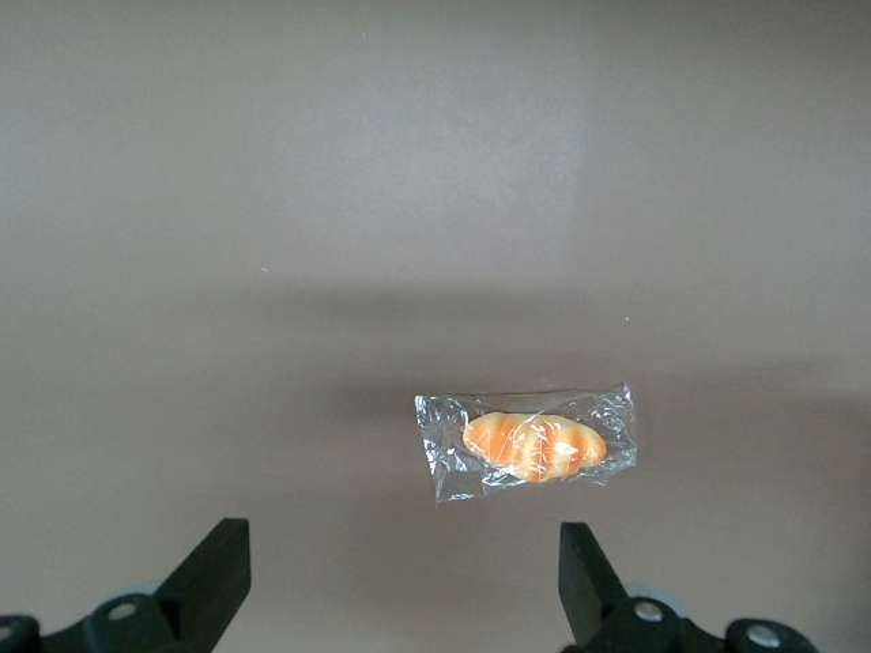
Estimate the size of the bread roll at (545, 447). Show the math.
True size ~ 13.0 cm
Endpoints: (465, 445), (605, 450)
Size in pixels = sqrt((605 - 465)**2 + (450 - 445)**2) = 140 px
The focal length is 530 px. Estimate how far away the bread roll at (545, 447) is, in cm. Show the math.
Distance = focal length * true size / size in pixels = 530 * 13.0 / 140 = 49.2 cm
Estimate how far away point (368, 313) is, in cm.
48.8
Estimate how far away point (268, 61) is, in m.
0.44
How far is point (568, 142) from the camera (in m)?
0.46
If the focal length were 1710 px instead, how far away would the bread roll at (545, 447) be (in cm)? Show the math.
Distance = focal length * true size / size in pixels = 1710 * 13.0 / 140 = 158.8 cm
